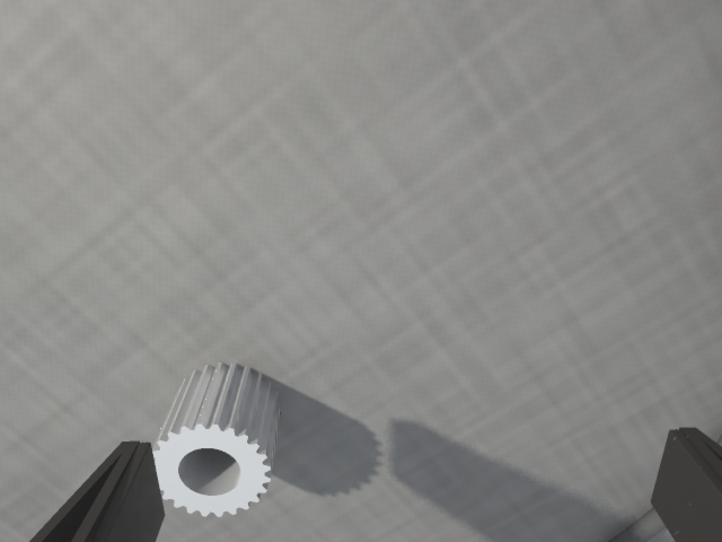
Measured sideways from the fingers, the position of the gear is 3.6 centimeters left.
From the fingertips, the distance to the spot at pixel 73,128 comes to 9.2 centimeters.
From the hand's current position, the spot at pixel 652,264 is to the right.
